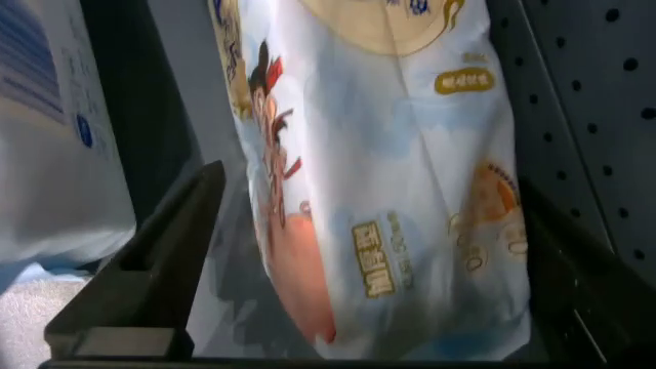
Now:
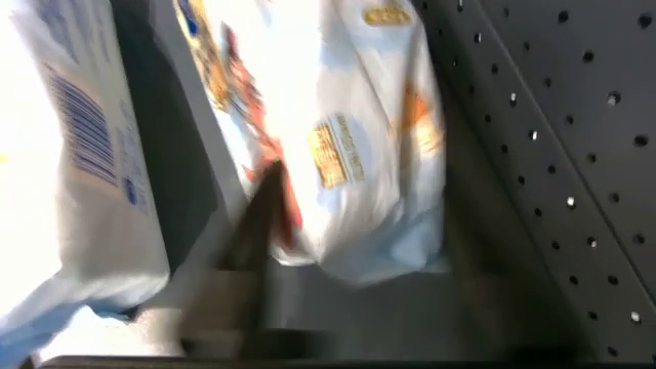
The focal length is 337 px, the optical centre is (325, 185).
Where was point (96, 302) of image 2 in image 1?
[48, 259]
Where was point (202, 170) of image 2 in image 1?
[175, 112]
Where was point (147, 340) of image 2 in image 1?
hidden
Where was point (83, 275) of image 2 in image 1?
[20, 234]
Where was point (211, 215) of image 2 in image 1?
[184, 165]
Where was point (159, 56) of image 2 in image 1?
out of view
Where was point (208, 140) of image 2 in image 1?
[183, 78]
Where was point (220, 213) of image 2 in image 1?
[194, 164]
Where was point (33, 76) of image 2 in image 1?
out of view
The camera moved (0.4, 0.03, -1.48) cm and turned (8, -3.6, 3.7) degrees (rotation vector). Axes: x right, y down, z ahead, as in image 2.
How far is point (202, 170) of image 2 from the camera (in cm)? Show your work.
Same point in image 1: (175, 112)
Lens distortion: small
Corrected for the turn = (175, 112) rotated by (-8, 3.6, -3.7) degrees = (199, 170)
Shift in x = 199 - 202 = -3 px, too small to triangulate
Depth by eye ≈ 17.6 cm
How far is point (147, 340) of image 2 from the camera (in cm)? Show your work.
Same point in image 1: hidden, so can't triangulate
Depth by eye ≈ 15.5 cm
